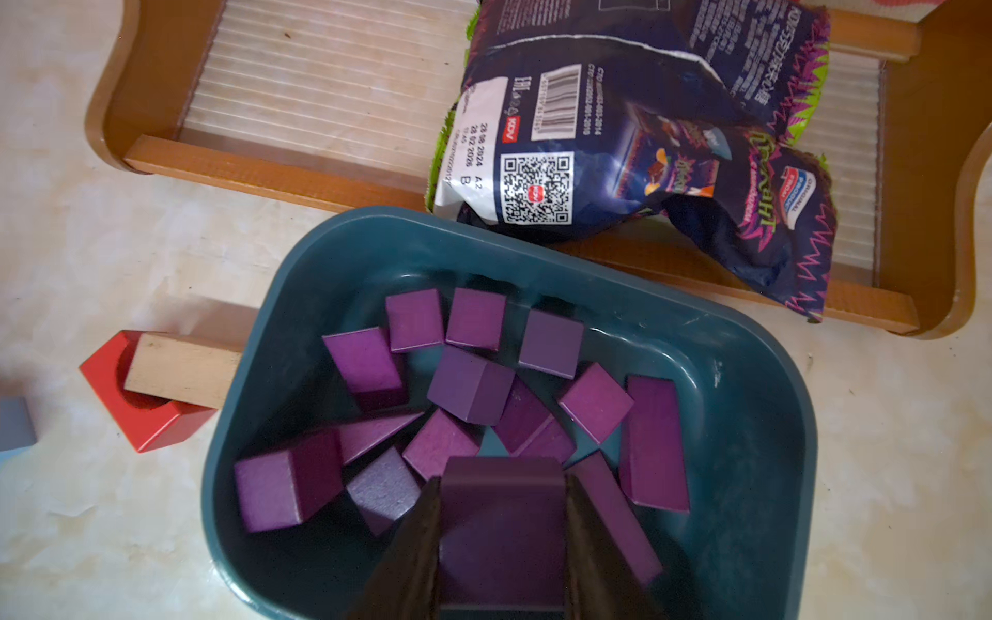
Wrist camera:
| tip-to-teal storage bin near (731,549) offset | Right 11.1 cm, down 8.8 cm and forward 3.7 cm |
| TCP lateral offset to the red arch block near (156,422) | Left 18.1 cm |
| the purple brick near (652,463) lateral position vs fingertips | Right 8.2 cm |
| the red arch block z-depth | 18.3 cm |
| the purple brick near (652,463) distance along gripper axis | 6.8 cm |
